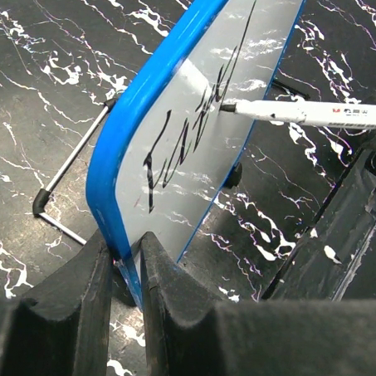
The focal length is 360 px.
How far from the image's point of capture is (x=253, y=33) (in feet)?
0.48

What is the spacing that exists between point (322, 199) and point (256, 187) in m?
0.09

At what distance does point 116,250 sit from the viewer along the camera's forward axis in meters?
0.12

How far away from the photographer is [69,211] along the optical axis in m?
0.35

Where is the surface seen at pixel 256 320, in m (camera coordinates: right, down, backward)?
(0.006, 0.012, -0.034)

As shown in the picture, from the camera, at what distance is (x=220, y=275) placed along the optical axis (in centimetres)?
39.3

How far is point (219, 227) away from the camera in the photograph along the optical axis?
15.99 inches

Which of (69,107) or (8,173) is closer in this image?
(8,173)

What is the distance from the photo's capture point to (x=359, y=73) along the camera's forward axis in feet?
1.78

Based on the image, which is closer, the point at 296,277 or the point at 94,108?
the point at 94,108

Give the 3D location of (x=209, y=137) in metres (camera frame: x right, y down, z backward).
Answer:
(0.009, -0.023, -0.165)

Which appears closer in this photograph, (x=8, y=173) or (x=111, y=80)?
(x=8, y=173)

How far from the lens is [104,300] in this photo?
99 mm

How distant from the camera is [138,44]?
42.8 centimetres

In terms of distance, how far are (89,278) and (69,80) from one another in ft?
1.13

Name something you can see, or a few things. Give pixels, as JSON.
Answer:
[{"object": "thin wire leg", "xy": [75, 156]}]

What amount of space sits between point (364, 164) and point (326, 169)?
0.06 metres

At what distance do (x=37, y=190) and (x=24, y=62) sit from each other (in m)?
0.14
